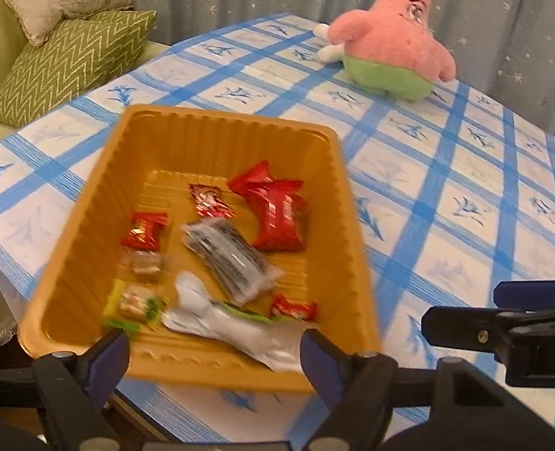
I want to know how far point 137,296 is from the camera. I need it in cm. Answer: 27.4
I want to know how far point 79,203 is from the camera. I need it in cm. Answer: 25.9
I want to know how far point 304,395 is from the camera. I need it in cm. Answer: 25.8
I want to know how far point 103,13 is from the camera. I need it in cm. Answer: 100.9
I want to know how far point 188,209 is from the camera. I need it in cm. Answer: 36.2
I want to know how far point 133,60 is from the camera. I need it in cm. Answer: 100.4
